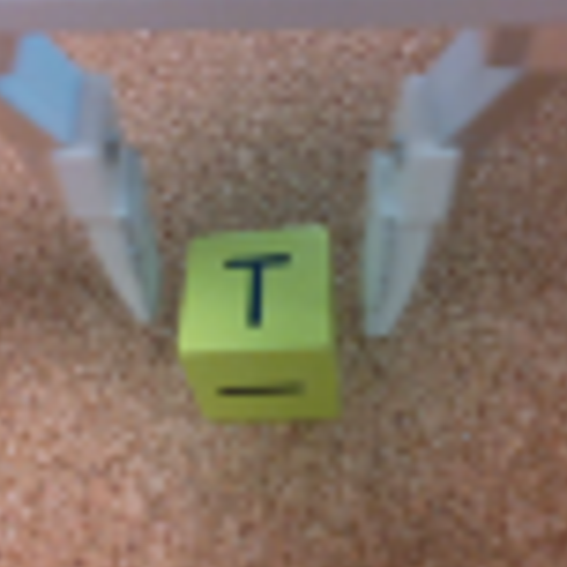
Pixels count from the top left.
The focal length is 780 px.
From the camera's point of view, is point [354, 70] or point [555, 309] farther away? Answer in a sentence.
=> That's point [354, 70].
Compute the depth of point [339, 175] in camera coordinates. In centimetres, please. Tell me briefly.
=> Around 25.0 centimetres.
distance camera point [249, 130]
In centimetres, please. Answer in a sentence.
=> That's 26.7 centimetres.
